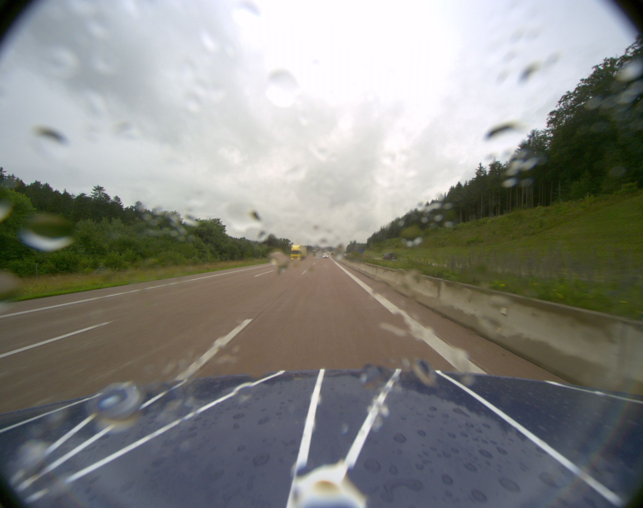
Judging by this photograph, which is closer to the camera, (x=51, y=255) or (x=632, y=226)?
(x=51, y=255)

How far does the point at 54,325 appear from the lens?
19.8ft

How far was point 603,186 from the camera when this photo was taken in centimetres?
4146

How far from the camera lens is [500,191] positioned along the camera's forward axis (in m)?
70.1

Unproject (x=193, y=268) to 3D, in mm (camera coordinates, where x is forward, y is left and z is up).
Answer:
(32375, 18552, -1731)

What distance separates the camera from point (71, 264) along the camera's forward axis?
2262 centimetres

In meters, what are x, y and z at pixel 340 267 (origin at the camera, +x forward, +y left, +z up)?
(25.37, -1.96, -1.27)

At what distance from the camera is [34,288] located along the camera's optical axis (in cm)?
1376

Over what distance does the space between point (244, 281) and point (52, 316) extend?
8.58 m

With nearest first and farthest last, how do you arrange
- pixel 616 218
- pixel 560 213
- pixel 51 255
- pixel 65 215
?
pixel 51 255, pixel 616 218, pixel 560 213, pixel 65 215

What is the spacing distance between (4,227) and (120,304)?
95.9 feet

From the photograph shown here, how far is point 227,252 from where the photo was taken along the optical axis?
60.1 metres

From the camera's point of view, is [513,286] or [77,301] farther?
[77,301]

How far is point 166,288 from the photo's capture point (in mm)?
12356

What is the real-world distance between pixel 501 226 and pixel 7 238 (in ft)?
243

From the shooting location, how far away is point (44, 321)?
6405mm

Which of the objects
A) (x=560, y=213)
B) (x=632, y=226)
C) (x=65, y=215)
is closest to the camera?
(x=632, y=226)

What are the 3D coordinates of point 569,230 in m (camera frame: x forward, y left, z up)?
(32.33, -35.31, 3.67)

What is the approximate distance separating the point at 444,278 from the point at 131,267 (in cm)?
3647

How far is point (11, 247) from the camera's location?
20.5m

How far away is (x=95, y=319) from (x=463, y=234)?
246ft

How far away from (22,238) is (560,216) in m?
72.0

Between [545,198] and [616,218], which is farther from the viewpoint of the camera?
[545,198]
